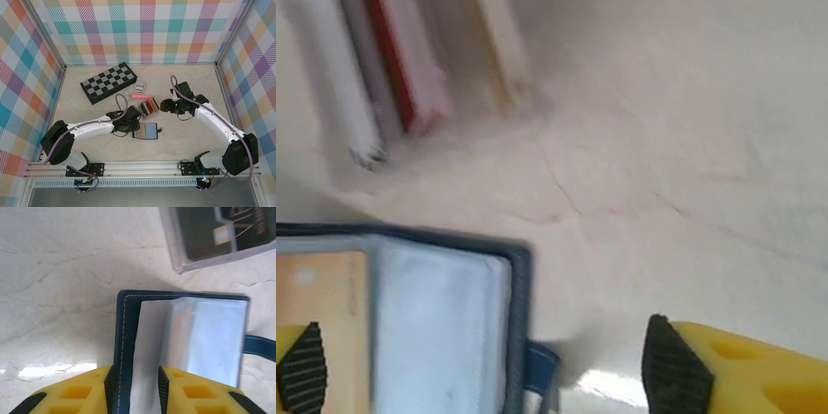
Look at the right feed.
[request] Which is closer to the hand's fingertips, the cards near 396,30 or the box near 519,96?
Options: the box | the cards
[reply] the box
[request] Is the open card holder near 438,333 within a radius of 9 centimetres around the gripper fingertips?
Options: No | Yes
[reply] No
